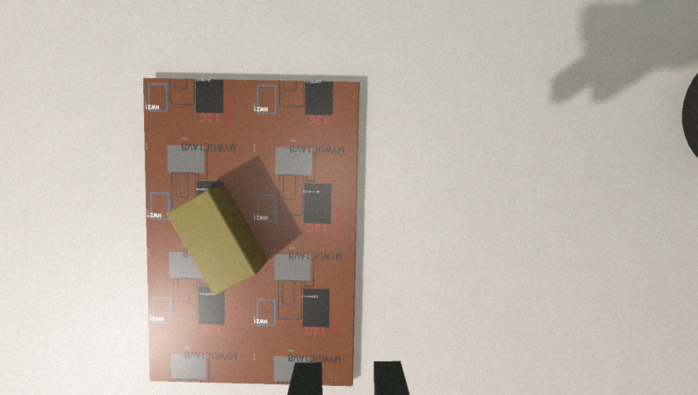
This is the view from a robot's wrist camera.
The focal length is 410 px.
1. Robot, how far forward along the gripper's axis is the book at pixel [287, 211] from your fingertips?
16.9 cm
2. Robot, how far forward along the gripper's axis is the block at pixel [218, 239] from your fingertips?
13.3 cm
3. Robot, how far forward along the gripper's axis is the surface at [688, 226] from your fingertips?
17.3 cm
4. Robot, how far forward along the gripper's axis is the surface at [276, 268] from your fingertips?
16.9 cm
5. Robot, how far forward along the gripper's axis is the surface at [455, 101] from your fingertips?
17.7 cm
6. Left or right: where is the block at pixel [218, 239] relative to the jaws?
left
